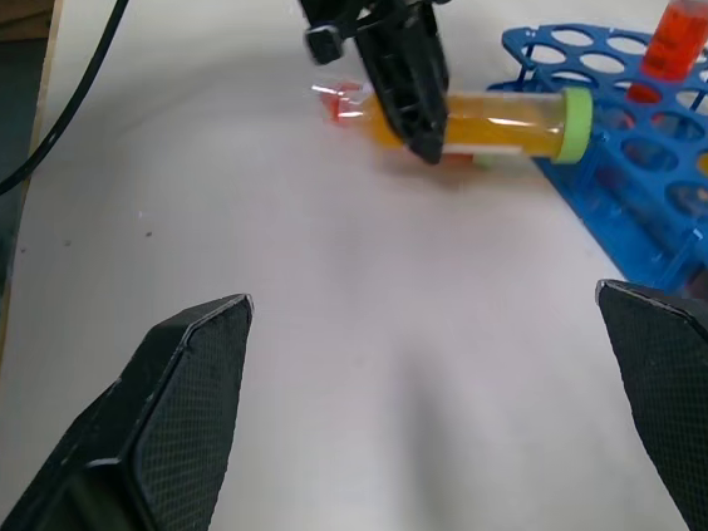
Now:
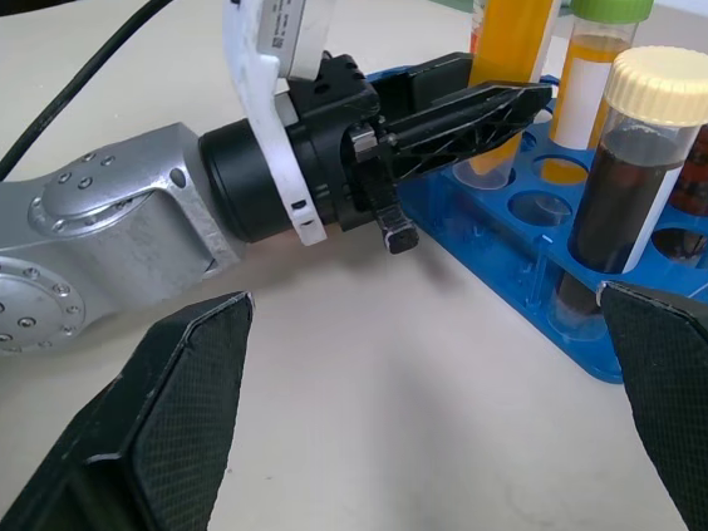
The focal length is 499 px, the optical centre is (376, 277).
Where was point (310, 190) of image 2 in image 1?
moved
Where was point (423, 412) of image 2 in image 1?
[533, 359]
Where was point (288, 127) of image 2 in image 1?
moved
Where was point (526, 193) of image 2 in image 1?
[685, 184]
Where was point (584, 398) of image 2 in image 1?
hidden
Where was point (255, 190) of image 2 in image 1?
moved
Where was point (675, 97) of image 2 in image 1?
out of view
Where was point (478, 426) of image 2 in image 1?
[581, 385]
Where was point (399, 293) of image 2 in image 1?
[527, 247]
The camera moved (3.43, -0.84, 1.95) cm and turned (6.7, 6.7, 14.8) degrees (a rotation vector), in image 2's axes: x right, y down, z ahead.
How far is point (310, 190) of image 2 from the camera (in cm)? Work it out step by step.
Match in image 1: it moved, so can't triangulate
Depth ~ 18.6 cm
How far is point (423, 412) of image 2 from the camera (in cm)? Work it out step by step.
Match in image 1: (533, 359)
Lens distortion: small
With the camera's turn undone = (533, 359) rotated by (-6.7, -6.7, -14.8) degrees = (497, 381)
Parallax in x = 497 - 423 = 74 px
Pixels from centre = 497 - 376 = 121 px
Depth = (focal length * move right - pixels from centre * move ahead) / parallax = (499 * 3.43 - 121 * 1.95) / 74 = (1711.57 - 235.95) / 74 = 1475.62 / 74 = 19.9 cm
